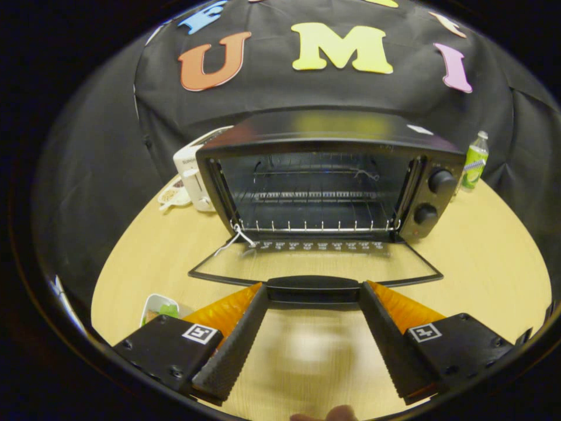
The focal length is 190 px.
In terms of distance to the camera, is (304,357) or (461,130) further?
(461,130)

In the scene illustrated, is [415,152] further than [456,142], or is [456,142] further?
[456,142]

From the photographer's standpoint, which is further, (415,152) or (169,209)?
(169,209)

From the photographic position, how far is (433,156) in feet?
0.486

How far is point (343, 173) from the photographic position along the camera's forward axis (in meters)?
0.401

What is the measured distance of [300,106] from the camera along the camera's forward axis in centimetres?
53.9

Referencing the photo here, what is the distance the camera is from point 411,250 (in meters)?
0.243

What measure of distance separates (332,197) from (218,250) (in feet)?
0.753

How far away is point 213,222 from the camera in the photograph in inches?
14.74

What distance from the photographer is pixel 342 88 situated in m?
0.478

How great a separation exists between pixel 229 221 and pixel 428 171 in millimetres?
276

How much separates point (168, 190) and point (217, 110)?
1.207 ft

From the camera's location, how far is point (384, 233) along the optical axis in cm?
26.2

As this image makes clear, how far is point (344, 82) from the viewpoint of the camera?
46.4 cm

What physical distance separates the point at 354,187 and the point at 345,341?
30.8 centimetres

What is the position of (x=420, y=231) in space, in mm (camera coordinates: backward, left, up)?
(-232, -209, -36)

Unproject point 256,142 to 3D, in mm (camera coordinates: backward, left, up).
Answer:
(-184, 26, 78)
